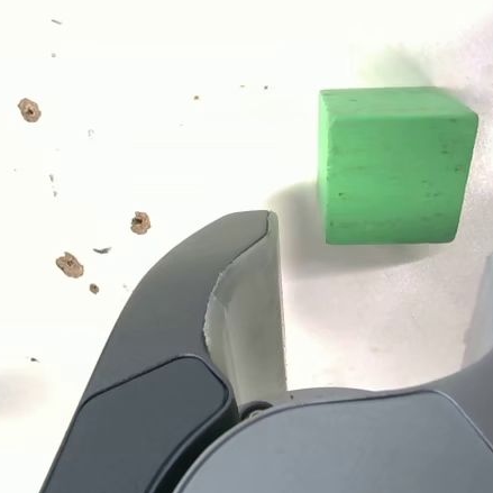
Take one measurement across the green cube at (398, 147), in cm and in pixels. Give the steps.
Real size ≈ 5.2 cm
Edges: (398, 87), (398, 244)
Size in the image = 244 - 87 = 157 px
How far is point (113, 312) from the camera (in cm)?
20.2
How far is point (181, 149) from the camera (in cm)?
16.2
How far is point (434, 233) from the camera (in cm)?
13.2
